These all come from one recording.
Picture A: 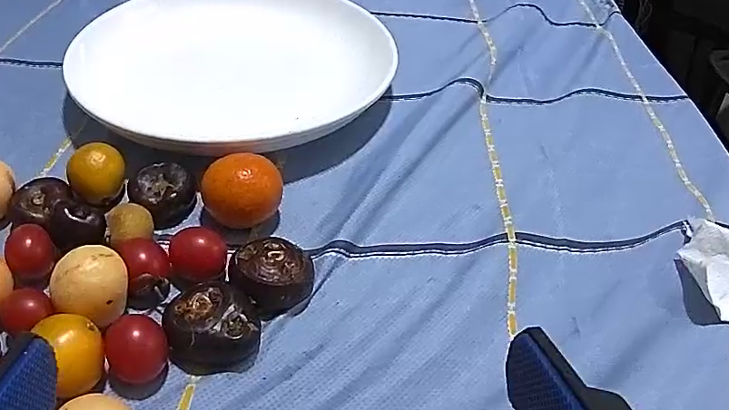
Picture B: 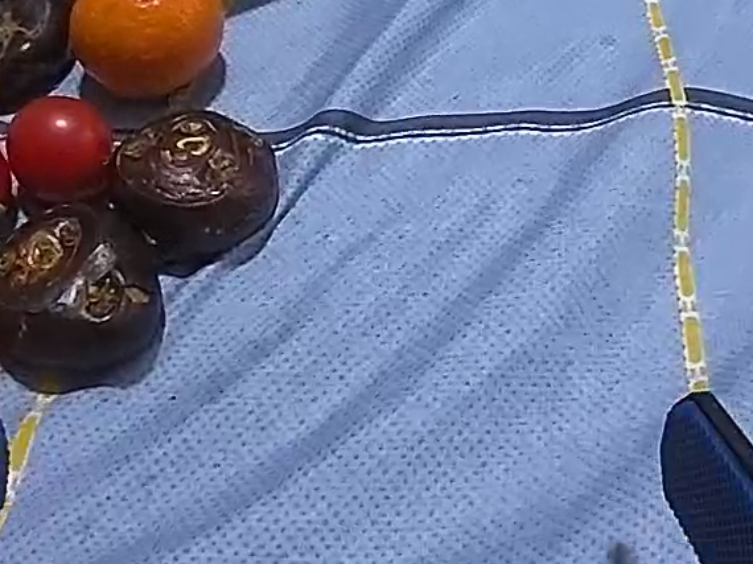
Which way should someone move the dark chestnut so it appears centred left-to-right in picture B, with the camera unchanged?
right

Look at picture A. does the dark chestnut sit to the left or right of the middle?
left

